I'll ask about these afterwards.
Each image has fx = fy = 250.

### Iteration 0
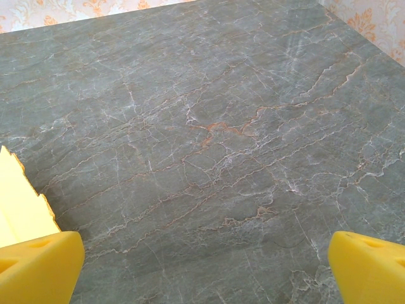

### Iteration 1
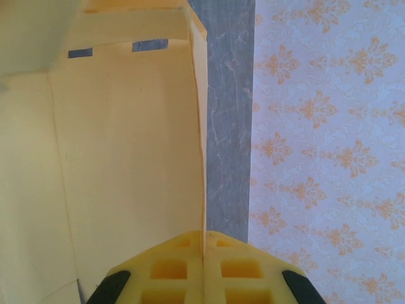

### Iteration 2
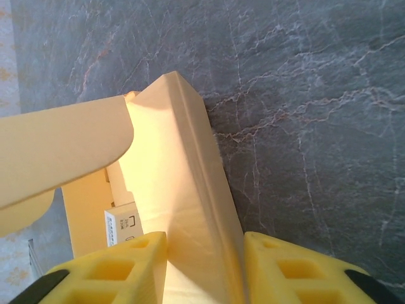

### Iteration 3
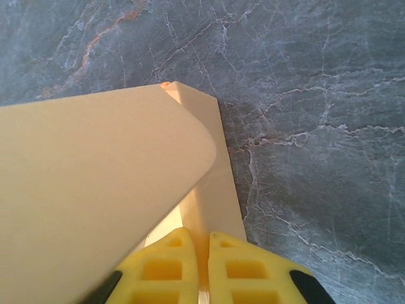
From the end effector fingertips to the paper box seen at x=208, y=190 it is 0.8 inches.
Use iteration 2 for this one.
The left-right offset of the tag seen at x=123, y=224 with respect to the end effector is 2.3 inches left.
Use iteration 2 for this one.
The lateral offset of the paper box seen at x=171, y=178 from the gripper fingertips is 0.6 inches left.
